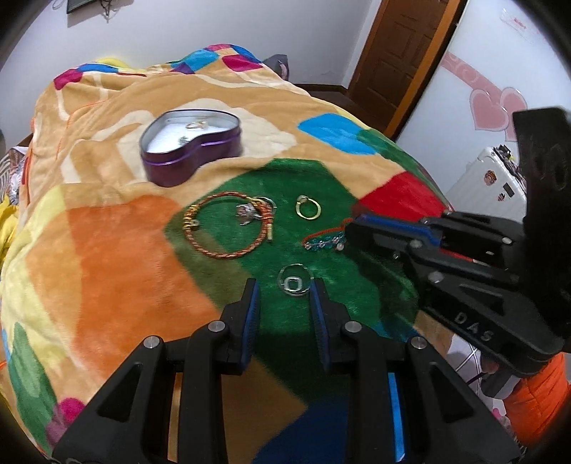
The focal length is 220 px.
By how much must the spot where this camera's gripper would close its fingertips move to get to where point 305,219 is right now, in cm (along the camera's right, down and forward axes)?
(1.5, -4.3, 3.8)

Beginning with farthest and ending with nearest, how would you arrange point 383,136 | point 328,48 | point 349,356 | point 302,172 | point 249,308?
point 328,48 > point 383,136 > point 302,172 > point 249,308 > point 349,356

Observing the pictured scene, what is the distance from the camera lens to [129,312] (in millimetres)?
84

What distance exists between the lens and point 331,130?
0.863ft

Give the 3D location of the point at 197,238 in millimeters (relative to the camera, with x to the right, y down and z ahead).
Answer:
(-61, 6, 145)

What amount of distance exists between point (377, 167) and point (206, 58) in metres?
0.681

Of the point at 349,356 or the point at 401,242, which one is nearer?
the point at 349,356

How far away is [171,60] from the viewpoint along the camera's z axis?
91.9cm

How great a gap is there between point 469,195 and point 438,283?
0.798m

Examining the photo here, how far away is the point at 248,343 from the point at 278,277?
6.4 centimetres

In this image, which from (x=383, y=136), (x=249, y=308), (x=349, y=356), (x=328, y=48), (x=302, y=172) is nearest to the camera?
(x=349, y=356)

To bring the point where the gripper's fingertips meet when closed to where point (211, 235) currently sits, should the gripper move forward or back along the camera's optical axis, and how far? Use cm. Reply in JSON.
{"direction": "forward", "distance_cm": 1.9}

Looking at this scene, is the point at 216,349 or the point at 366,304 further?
the point at 366,304

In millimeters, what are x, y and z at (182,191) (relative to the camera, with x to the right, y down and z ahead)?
(-87, -33, 169)

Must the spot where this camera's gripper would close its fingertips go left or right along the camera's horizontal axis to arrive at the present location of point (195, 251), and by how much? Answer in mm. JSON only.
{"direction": "left", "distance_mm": 60}

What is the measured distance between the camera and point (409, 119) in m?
0.957

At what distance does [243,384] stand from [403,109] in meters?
1.286

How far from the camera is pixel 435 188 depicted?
0.251 metres

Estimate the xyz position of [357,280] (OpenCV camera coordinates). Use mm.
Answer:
(49, 35, 143)

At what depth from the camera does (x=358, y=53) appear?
4.938 ft

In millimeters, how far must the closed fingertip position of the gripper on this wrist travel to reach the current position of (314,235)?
48

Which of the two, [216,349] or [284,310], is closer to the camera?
[216,349]

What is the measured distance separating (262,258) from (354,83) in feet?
7.439

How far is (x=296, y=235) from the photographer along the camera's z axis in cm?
15.9

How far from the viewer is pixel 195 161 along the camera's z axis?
0.173 metres

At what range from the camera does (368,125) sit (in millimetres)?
1612

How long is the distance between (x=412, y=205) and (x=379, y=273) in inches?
3.71
